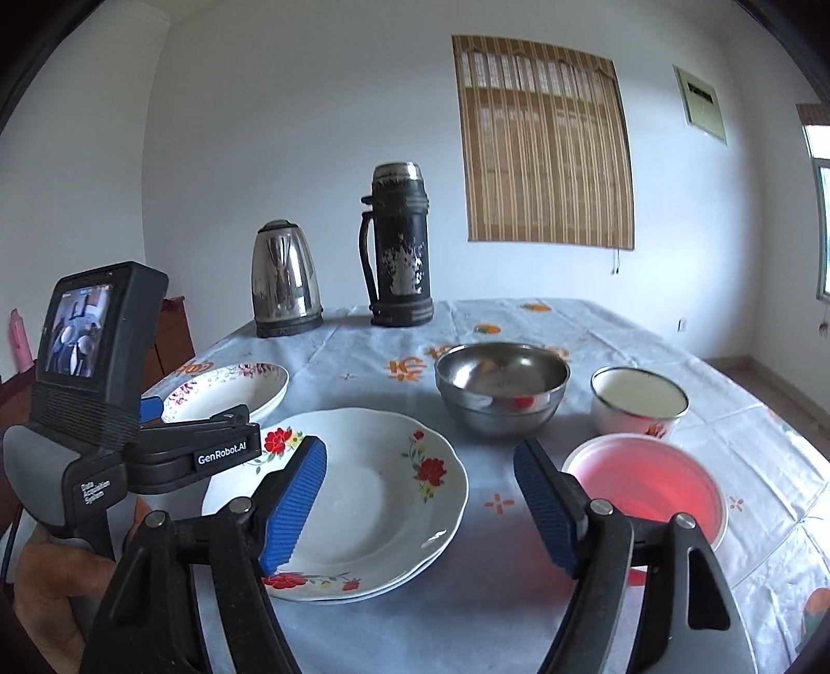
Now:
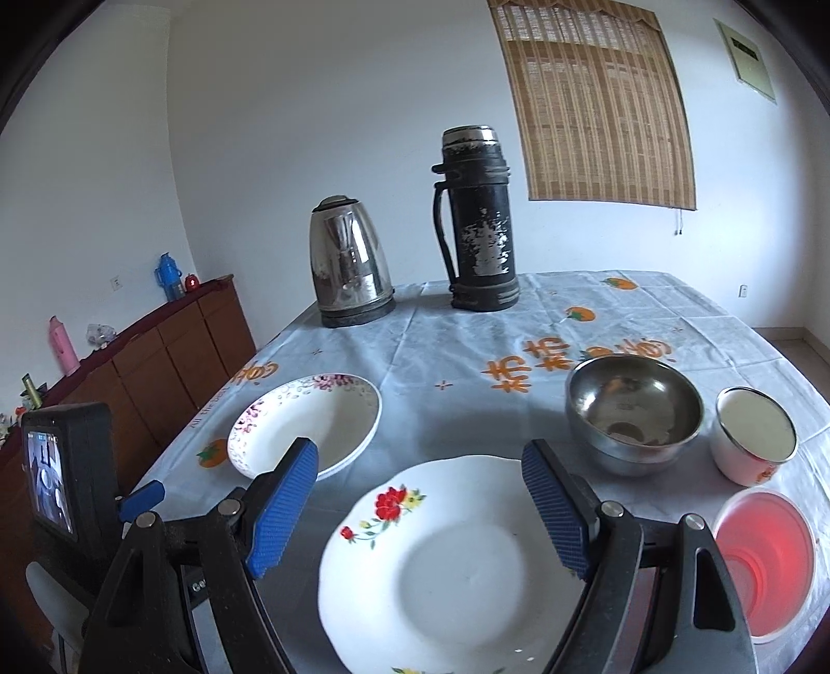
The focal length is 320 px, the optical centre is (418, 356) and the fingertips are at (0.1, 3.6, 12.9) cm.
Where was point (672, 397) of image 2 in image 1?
[540, 370]
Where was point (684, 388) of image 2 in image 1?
[553, 362]
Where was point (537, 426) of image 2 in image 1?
[421, 404]
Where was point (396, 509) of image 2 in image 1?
[282, 445]
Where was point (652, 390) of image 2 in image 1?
[521, 366]
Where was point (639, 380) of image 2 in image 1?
[509, 360]
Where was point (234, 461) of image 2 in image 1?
[165, 420]
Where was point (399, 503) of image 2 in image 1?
[285, 441]
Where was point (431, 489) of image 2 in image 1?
[312, 432]
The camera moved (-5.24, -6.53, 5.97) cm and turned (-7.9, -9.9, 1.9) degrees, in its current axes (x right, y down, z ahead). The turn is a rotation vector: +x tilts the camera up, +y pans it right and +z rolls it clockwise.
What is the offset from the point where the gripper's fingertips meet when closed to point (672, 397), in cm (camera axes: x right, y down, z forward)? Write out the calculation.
Same point in image 1: (540, 370)
Lens distortion: too large to triangulate
Depth: about 21.7 cm
Right of the camera: about 22.8 cm
Down from the camera: about 3.6 cm
Offset = (right, down, depth) - fingertips = (22.8, 3.6, 21.7) - (0.1, 3.6, 12.9) = (22.7, 0.0, 8.8) cm
Would the fingertips close on that exact spot? no
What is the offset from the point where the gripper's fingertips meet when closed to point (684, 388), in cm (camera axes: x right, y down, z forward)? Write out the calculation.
Same point in image 1: (553, 362)
Lens distortion: too large to triangulate
Depth: about 21.1 cm
Right of the camera: about 23.9 cm
Down from the camera: about 2.8 cm
Offset = (right, down, depth) - fingertips = (23.9, 2.8, 21.1) - (0.1, 3.6, 12.9) = (23.8, -0.8, 8.2) cm
Would the fingertips close on that exact spot? no
